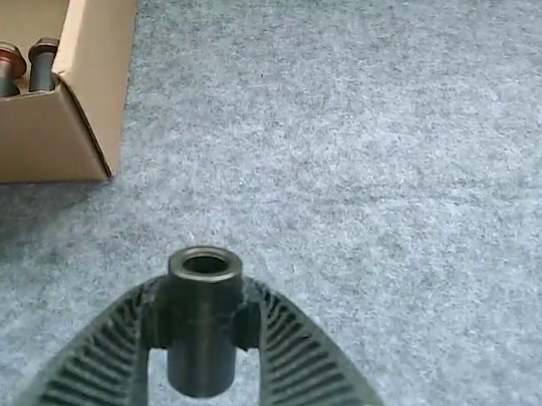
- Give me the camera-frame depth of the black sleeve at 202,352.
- 111 millimeters.
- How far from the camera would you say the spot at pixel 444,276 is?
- 183 millimeters.
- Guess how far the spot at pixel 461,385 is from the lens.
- 164 millimeters.
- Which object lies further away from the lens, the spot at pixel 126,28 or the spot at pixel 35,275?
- The spot at pixel 126,28.
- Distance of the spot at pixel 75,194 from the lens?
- 192 millimeters.
